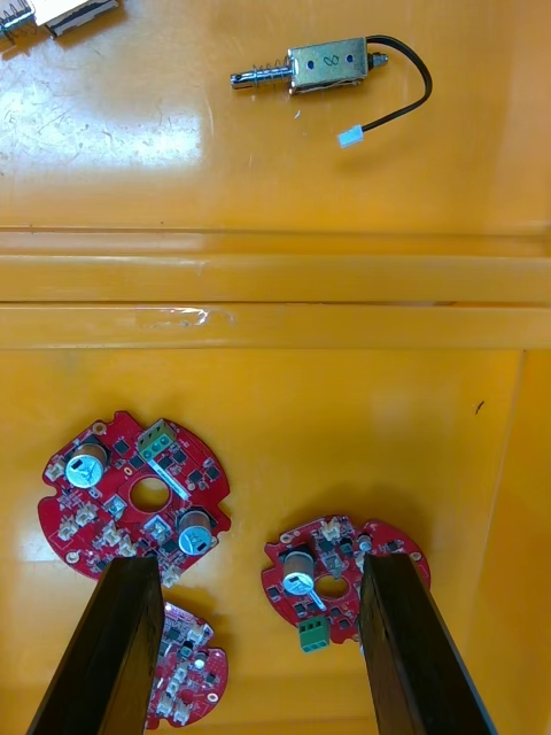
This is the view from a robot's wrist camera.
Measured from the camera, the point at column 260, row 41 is 17.8 centimeters away.
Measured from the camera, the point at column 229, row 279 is 14.1 centimeters away.
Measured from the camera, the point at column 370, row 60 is 17.5 centimeters away.
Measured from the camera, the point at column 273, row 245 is 19.6 centimeters away.
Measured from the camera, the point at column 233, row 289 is 14.2 centimeters away.
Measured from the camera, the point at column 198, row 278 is 14.0 centimeters away.
